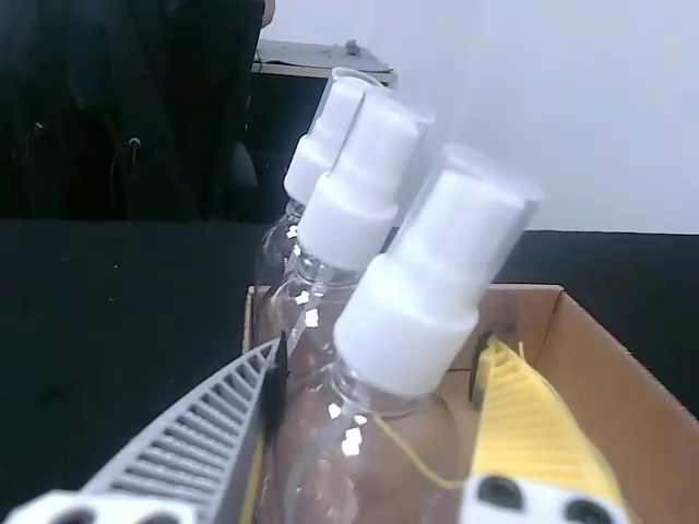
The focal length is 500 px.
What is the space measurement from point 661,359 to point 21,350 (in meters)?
0.388

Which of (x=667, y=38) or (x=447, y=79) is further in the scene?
(x=447, y=79)

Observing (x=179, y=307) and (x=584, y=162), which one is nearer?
(x=179, y=307)

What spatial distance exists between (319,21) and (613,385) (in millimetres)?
1736

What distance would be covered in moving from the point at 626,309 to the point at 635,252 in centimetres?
11.6

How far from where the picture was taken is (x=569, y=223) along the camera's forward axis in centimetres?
108.0

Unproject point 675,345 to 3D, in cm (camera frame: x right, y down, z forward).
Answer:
(23.1, 6.1, 34.1)

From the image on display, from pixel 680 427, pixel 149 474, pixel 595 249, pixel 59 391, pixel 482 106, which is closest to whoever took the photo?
pixel 149 474

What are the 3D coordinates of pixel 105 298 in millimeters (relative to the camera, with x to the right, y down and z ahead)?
(-151, 27, 324)

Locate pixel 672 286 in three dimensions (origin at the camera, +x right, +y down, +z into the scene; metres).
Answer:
(0.278, 0.025, 0.414)

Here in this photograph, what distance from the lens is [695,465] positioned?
0.180m

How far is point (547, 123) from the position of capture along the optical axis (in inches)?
45.32

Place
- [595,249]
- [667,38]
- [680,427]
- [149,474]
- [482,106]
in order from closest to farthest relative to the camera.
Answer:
[149,474] < [680,427] < [595,249] < [667,38] < [482,106]

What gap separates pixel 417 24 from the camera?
164.7cm

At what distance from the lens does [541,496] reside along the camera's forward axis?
0.240 feet

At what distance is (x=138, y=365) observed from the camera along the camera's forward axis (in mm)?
273

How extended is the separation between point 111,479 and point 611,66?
3.741ft

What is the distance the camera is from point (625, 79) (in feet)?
3.097

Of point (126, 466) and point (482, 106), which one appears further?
point (482, 106)

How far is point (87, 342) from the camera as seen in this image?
0.285m

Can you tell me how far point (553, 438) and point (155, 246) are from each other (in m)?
0.354

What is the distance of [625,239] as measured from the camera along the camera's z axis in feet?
1.626

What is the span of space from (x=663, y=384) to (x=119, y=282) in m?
0.355
